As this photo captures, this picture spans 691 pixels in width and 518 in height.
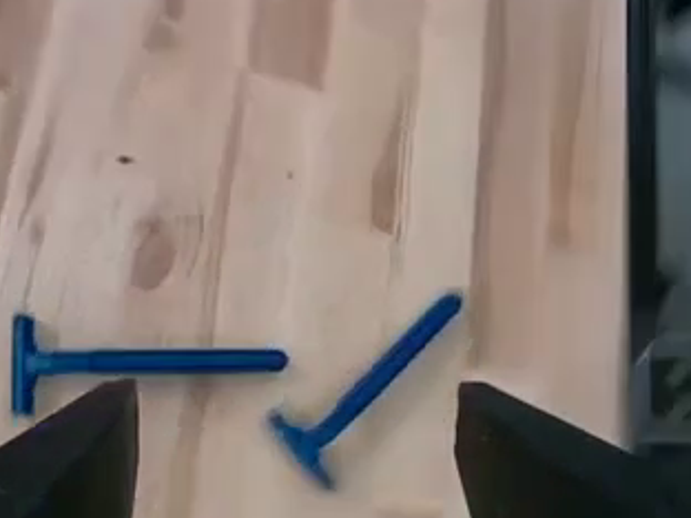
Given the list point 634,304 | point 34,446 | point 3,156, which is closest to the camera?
point 34,446

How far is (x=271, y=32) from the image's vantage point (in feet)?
1.195

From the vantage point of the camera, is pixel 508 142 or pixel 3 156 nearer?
pixel 3 156

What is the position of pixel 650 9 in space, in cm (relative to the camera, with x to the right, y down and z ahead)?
(18.8, -15.6, 49.3)

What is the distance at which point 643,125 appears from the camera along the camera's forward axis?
0.459m

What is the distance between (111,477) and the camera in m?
0.084

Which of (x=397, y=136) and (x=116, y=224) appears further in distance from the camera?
(x=397, y=136)

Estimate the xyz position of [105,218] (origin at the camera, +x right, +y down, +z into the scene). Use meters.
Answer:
(-0.104, -0.018, 0.300)

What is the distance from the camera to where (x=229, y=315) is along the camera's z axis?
31.2 cm

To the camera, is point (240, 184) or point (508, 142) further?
point (508, 142)

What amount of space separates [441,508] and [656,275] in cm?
19.0

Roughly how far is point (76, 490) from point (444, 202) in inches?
12.66

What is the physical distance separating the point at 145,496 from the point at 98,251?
0.104 metres

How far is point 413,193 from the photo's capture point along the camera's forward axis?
0.372m

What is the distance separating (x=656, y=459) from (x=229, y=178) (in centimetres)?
25.0

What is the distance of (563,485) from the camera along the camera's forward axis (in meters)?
0.081

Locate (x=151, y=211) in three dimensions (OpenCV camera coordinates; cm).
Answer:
(-8.6, -2.1, 31.0)

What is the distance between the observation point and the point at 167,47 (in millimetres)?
337

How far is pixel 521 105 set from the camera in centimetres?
42.2

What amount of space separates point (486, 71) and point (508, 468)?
13.95 inches

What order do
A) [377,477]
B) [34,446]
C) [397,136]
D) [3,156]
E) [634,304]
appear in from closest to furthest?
[34,446], [3,156], [377,477], [397,136], [634,304]

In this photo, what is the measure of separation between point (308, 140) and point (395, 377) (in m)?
0.121

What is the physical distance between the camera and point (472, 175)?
0.392 metres
